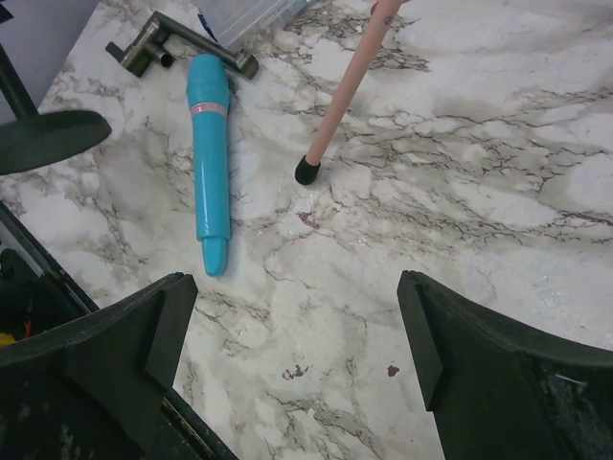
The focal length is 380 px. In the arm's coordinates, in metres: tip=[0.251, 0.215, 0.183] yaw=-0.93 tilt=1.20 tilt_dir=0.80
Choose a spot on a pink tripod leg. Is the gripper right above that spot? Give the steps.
Pink tripod leg: pixel (350, 83)
Spot straight below the gripper: (388, 314)
Error right in the image ≈ 0.004 m
Error up in the image ≈ 0.154 m
Image right, in the arm's axes = (cos(yaw), sin(yaw)) = (cos(-0.93), sin(-0.93)) = (0.598, -0.802)
Image up, in the arm's axes = (-sin(yaw), cos(yaw)) = (0.802, 0.598)
Move = error right × image right + error up × image up = 0.004 × (0.598, -0.802) + 0.154 × (0.802, 0.598) = (0.126, 0.089) m
Goal = tip + move = (0.251, 0.215) + (0.126, 0.089) = (0.377, 0.304) m
Distance to move = √(0.126² + 0.089²) = 0.154 m
Lined up (within 0.02 m)? 0.154 ≥ 0.02, so no
